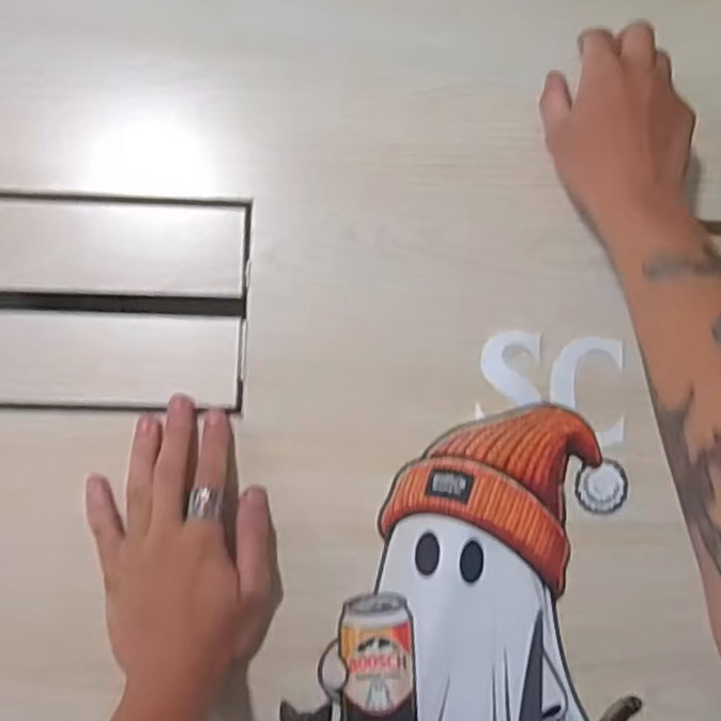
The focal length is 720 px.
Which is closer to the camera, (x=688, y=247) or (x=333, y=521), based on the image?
(x=688, y=247)

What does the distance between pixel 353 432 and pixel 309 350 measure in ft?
0.211

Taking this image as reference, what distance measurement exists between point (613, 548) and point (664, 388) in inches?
7.88

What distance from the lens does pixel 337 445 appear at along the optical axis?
1.645 ft

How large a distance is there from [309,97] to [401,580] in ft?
1.128

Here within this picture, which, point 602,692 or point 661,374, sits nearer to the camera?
point 661,374

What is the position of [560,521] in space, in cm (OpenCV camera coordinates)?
(13.8, 10.9, 49.6)

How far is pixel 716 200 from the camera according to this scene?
0.503 meters

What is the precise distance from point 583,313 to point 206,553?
29.2 cm

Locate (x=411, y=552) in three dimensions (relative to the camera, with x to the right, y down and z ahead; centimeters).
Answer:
(3.5, 12.8, 49.5)

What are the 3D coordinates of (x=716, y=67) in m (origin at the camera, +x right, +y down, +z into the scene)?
(0.271, -0.222, 0.514)

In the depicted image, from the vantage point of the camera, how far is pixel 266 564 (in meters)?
0.481

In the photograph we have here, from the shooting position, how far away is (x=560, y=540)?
1.628 feet

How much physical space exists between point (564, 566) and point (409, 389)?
0.523 ft

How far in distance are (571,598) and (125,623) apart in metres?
0.288

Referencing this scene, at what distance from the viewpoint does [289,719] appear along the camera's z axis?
495mm

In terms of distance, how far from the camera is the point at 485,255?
1.626ft

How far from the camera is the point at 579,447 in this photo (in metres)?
0.496

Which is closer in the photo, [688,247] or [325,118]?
[688,247]

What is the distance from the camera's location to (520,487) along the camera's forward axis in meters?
0.496

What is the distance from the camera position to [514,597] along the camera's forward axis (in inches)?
19.44
